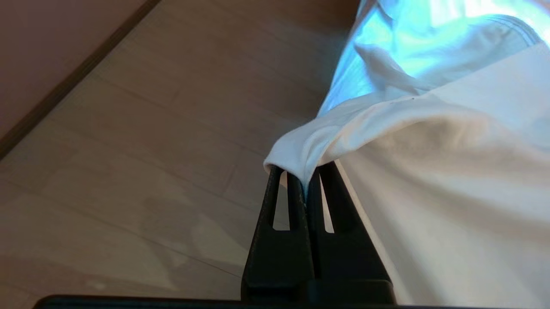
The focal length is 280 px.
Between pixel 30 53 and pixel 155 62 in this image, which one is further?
pixel 155 62

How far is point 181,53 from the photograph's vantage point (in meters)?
1.10

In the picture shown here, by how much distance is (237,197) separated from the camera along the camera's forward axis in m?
0.96

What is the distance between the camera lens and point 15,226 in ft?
2.37

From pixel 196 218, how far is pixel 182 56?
0.64 meters

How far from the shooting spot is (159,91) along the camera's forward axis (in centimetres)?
100.8

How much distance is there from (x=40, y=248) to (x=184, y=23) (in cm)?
94.5

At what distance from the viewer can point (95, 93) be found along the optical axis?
0.93 m

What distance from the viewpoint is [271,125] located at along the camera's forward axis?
1.12m

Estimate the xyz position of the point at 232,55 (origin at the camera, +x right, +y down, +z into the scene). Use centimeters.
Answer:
(-17.9, -44.2, 118.8)

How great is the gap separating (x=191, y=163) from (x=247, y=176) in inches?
7.75

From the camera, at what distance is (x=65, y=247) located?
74.0 centimetres

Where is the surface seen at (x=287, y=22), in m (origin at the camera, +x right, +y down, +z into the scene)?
(0.064, -0.685, 1.393)

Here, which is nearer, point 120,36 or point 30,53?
point 30,53

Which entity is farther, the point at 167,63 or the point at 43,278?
the point at 167,63

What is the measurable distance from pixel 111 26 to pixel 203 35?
348 mm

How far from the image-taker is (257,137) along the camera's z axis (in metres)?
1.07
